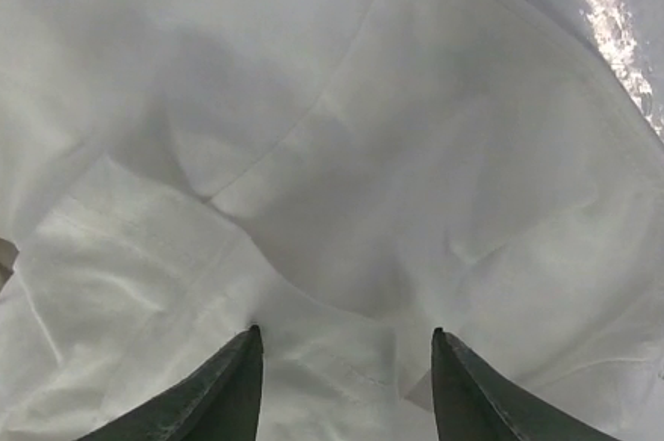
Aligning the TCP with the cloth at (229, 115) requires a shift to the left.
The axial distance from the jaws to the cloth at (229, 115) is 5 centimetres.
